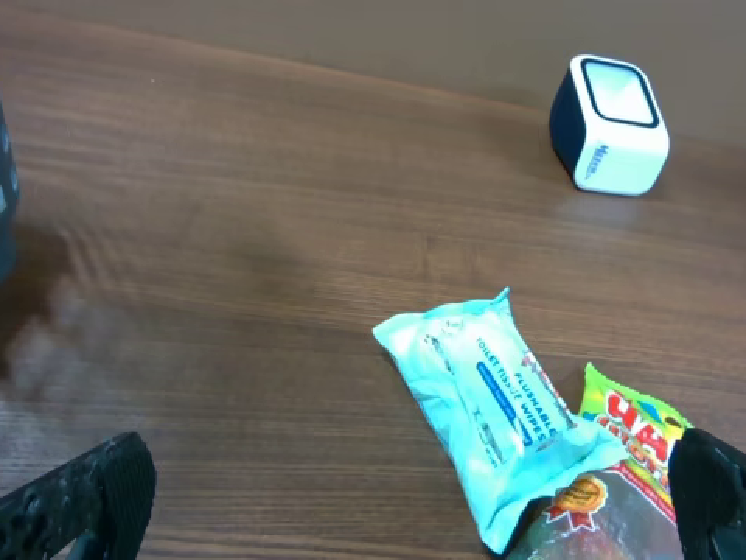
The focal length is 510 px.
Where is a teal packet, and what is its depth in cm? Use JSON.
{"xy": [522, 445], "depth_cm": 22.0}
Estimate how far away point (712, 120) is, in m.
0.631
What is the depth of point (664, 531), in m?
0.218
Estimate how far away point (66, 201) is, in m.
0.329
